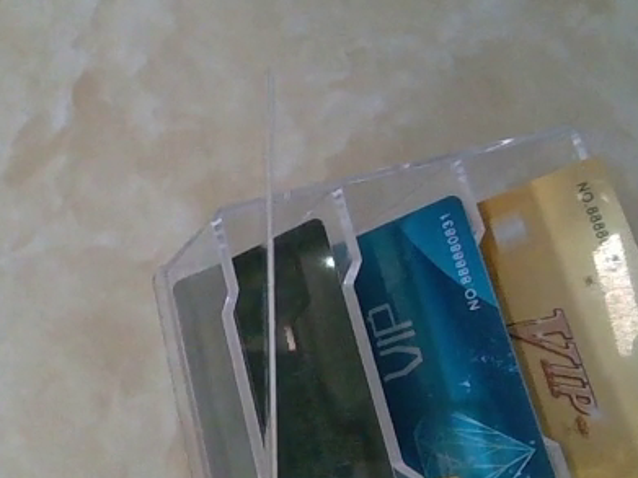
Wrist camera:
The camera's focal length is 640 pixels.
viewer distance to the spot at <624, 354>: 0.163 m
the spot at <503, 428> depth from viewpoint: 0.158 m
closer: the spot at <421, 398> or the spot at <571, 56>: the spot at <421, 398>
estimated depth of the spot at <232, 59>: 0.244 m
depth to the spot at <155, 390>: 0.193 m
the spot at <134, 475> depth estimate: 0.182 m
